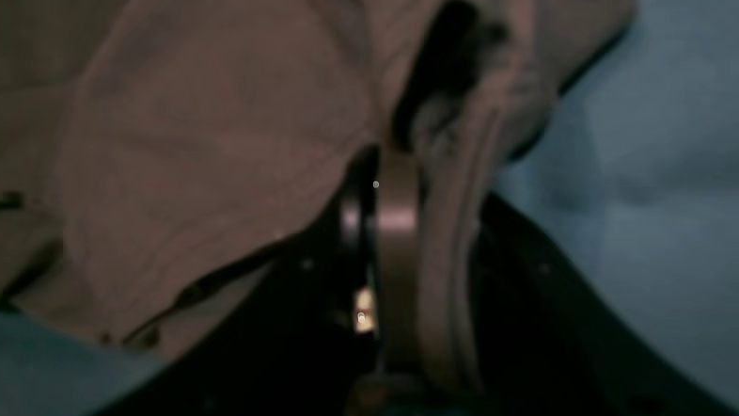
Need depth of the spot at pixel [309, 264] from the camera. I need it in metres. 0.082 metres
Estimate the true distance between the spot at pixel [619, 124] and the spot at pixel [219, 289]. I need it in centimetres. 11.3 centimetres
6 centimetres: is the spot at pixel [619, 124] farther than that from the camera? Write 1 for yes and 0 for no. 1
